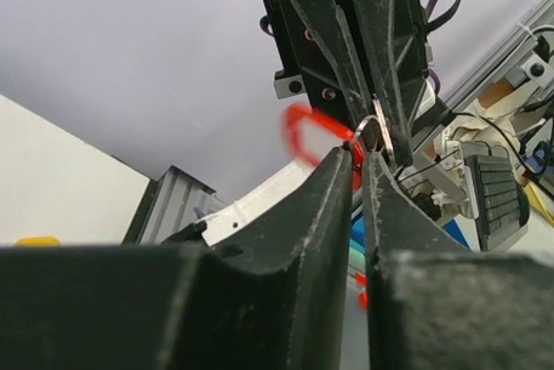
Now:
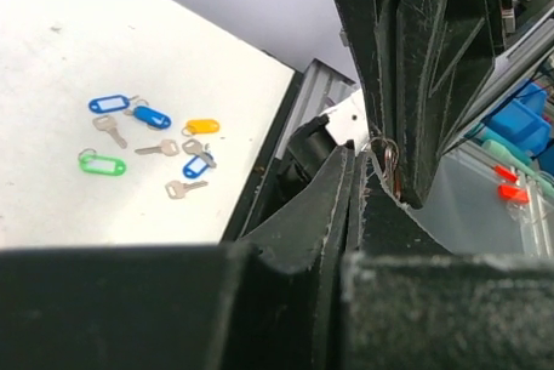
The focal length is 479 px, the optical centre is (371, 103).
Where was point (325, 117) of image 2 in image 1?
[203, 223]
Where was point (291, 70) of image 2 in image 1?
[146, 178]
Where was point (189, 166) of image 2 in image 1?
hidden
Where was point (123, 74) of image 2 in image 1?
out of view
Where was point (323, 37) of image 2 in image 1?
[184, 142]
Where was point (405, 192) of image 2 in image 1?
moved
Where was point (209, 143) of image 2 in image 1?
hidden
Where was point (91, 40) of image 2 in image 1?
out of view
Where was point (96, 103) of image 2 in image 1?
out of view
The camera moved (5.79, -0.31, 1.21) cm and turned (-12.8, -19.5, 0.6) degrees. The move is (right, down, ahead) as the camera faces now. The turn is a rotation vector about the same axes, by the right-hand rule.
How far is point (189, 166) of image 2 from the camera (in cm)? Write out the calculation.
Same point in image 1: hidden, so can't triangulate
Depth by eye ~ 61.7 cm
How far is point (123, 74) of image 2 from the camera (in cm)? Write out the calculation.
Same point in image 1: out of view, so can't triangulate
Depth by eye ~ 64.9 cm
